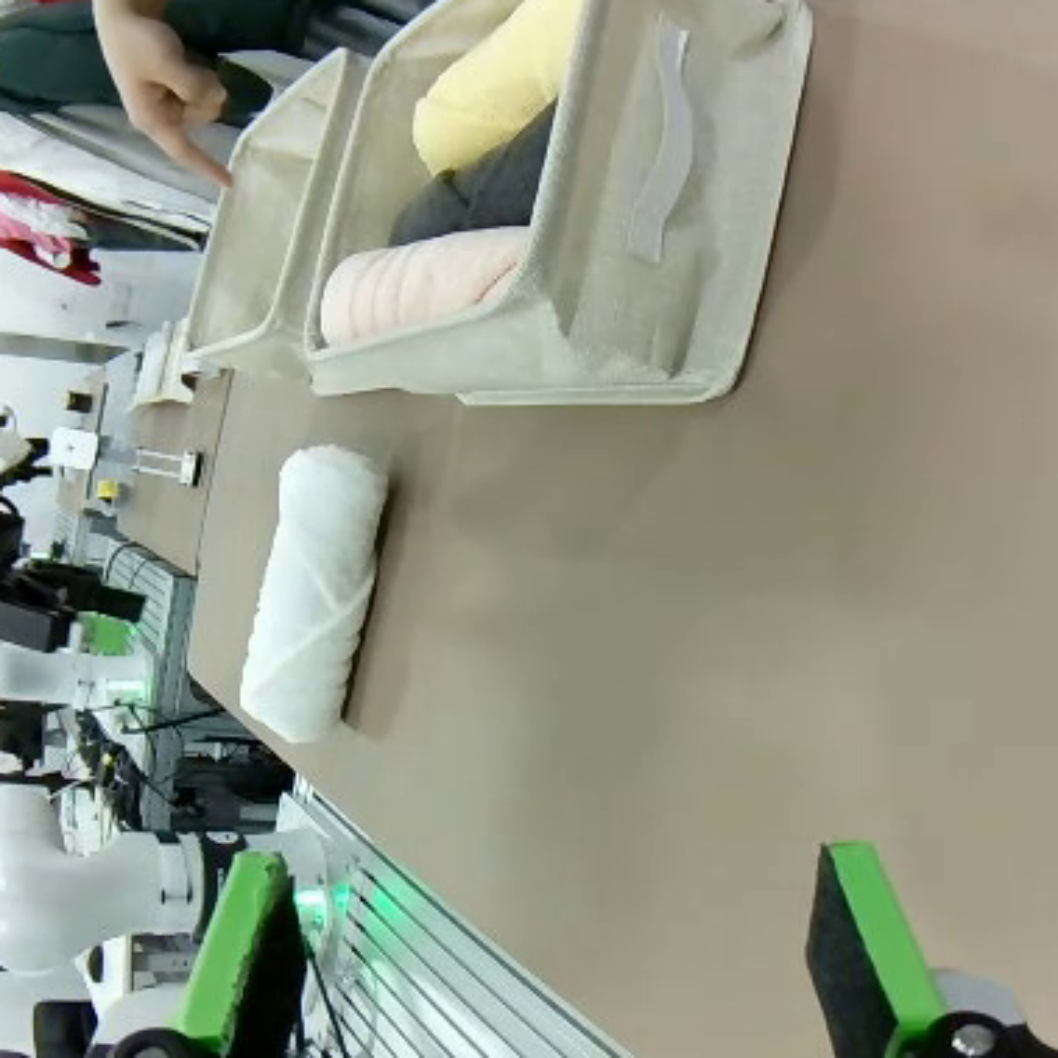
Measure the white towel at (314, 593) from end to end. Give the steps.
Real size ≈ 21.8 cm
Edge pixels: (287, 737), (342, 450)
Size in pixels = √((342 − 287)² + (737 − 450)²) = 292 px
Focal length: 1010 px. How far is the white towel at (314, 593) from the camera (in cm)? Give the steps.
Distance = focal length × real size / size in pixels = 1010 × 21.8 / 292 = 75.4 cm
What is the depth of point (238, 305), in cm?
83.8
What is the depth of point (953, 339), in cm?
35.8
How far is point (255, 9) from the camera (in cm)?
171.5
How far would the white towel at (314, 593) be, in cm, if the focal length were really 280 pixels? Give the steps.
Distance = focal length × real size / size in pixels = 280 × 21.8 / 292 = 20.9 cm
